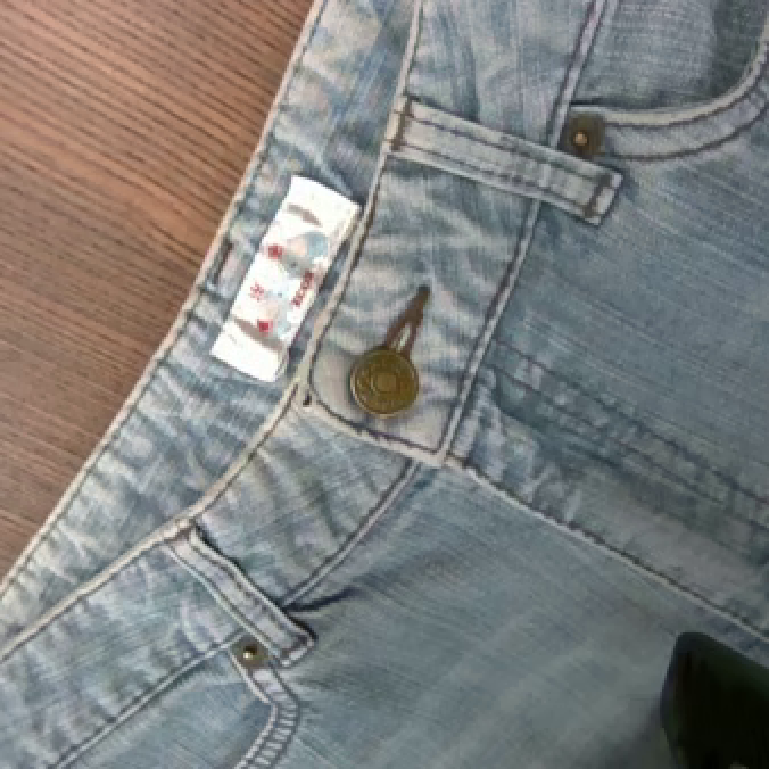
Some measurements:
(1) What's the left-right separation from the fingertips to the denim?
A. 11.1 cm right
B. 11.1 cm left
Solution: A
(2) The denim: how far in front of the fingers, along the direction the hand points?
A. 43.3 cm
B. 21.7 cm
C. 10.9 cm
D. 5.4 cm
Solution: C
